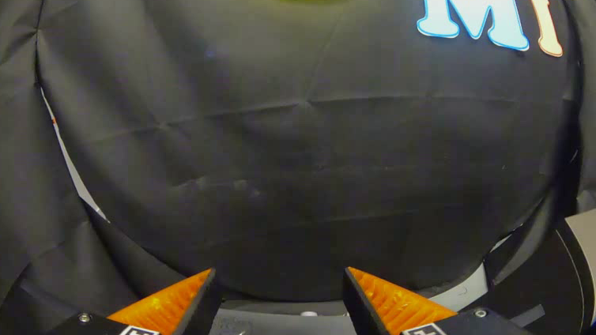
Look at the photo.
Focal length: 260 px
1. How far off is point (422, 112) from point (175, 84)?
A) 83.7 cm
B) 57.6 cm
B)
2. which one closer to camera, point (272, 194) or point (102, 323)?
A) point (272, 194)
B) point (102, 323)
B)
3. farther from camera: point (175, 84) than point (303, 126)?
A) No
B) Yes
A)
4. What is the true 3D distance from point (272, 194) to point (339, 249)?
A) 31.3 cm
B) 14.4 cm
A)
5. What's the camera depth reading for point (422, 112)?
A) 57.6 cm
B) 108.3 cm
A)
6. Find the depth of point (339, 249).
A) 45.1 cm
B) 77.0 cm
B)
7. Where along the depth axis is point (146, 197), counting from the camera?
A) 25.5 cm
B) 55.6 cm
B)
